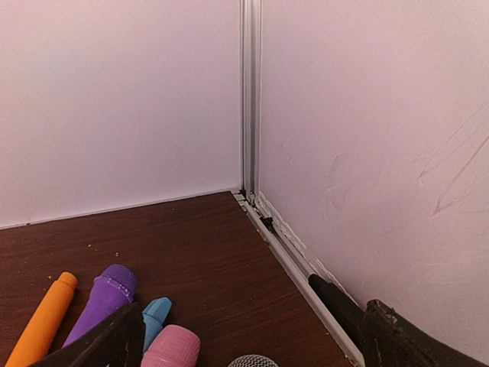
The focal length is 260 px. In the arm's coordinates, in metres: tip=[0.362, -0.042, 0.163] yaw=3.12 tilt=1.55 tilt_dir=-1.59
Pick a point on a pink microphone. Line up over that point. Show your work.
Pink microphone: pixel (176, 348)
Spot straight below the gripper: below the image
Offset right in the image ≈ -0.067 m
Offset up in the image ≈ 0.046 m
Image right, in the arm's axes = (cos(yaw), sin(yaw)) = (cos(3.12), sin(3.12)) = (-1.000, 0.022)
Image up, in the arm's axes = (-sin(yaw), cos(yaw)) = (-0.022, -1.000)
Move = offset right × image right + offset up × image up = -0.067 × (-1.000, 0.022) + 0.046 × (-0.022, -1.000) = (0.066, -0.047) m
Goal = tip + move = (0.362, -0.042) + (0.066, -0.047) = (0.428, -0.089) m
Distance to move = √(0.066² + (-0.047)²) = 0.081 m
Lined up already (within 0.02 m)? 0.081 ≥ 0.02, so no
